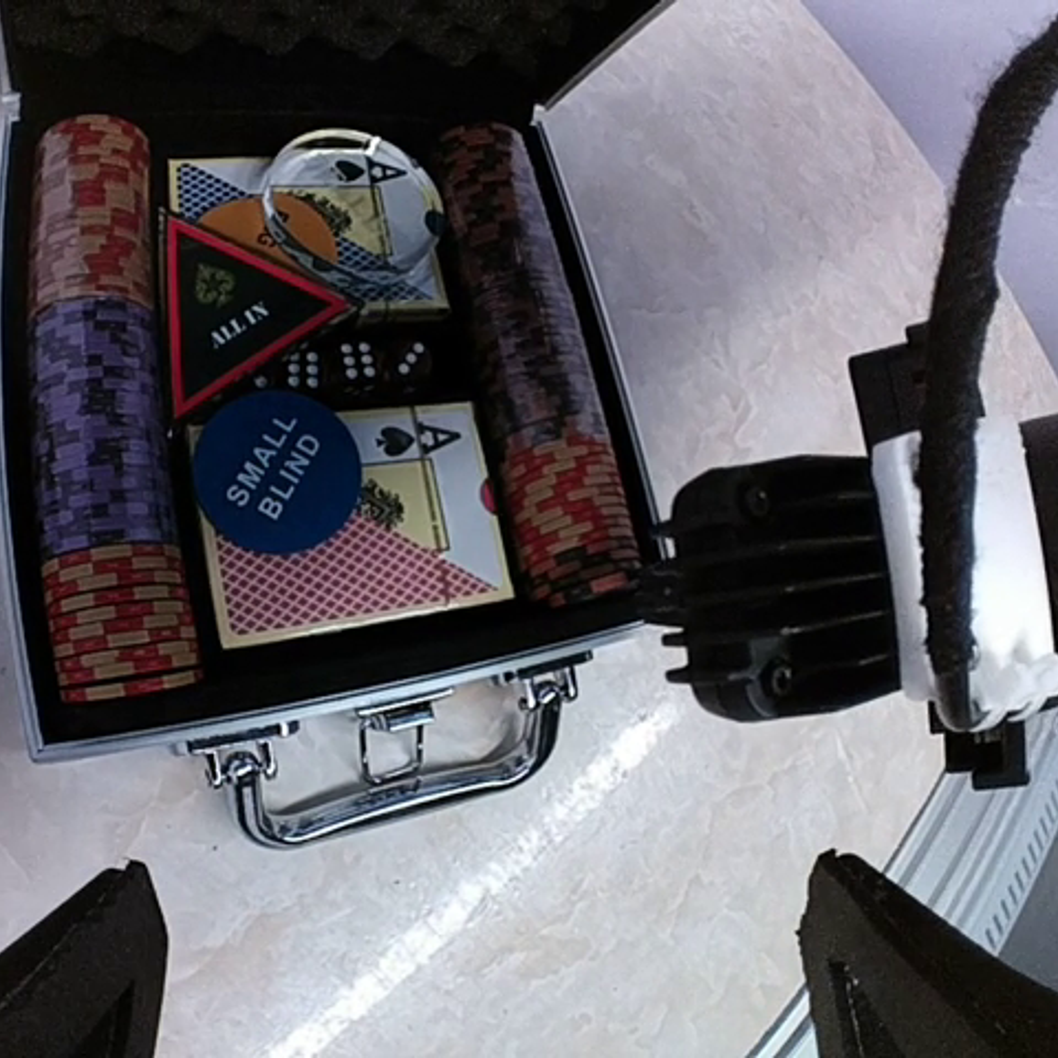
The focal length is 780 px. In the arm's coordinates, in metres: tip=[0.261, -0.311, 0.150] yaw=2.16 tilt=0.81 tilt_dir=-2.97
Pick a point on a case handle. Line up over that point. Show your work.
Case handle: pixel (411, 792)
Spot straight below the gripper: (298, 821)
Error right in the picture ≈ 0.035 m
Error up in the picture ≈ 0.008 m
Picture right, in the arm's axes = (cos(yaw), sin(yaw)) = (cos(2.16), sin(2.16)) = (-0.556, 0.831)
Picture up, in the arm's axes = (-sin(yaw), cos(yaw)) = (-0.831, -0.556)
Move = error right × picture right + error up × picture up = 0.035 × (-0.556, 0.831) + 0.008 × (-0.831, -0.556) = (-0.026, 0.025) m
Goal = tip + move = (0.261, -0.311) + (-0.026, 0.025) = (0.235, -0.286) m
Length of the move = √((-0.026)² + 0.025²) = 0.036 m
Already lined up (within 0.02 m)? 0.036 ≥ 0.02, so no
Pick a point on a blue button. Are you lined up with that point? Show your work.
Blue button: pixel (278, 472)
Spot straight below the gripper: (298, 821)
Error right in the picture ≈ -0.012 m
Error up in the picture ≈ 0.098 m
Picture right, in the arm's axes = (cos(yaw), sin(yaw)) = (cos(2.16), sin(2.16)) = (-0.556, 0.831)
Picture up, in the arm's axes = (-sin(yaw), cos(yaw)) = (-0.831, -0.556)
Move = error right × picture right + error up × picture up = -0.012 × (-0.556, 0.831) + 0.098 × (-0.831, -0.556) = (-0.075, -0.064) m
Goal = tip + move = (0.261, -0.311) + (-0.075, -0.064) = (0.186, -0.375) m
Length of the move = √((-0.075)² + (-0.064)²) = 0.099 m
Lined up (within 0.02 m)? 0.099 ≥ 0.02, so no
